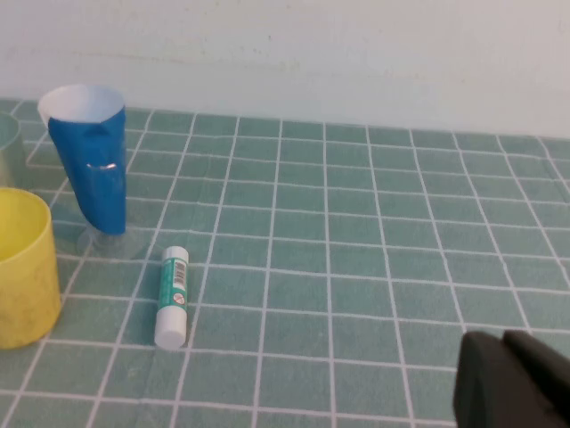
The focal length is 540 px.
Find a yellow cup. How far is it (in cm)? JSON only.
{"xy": [22, 268], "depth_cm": 31.5}
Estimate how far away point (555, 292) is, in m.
0.443
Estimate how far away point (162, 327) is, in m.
0.359
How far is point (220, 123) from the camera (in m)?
0.612
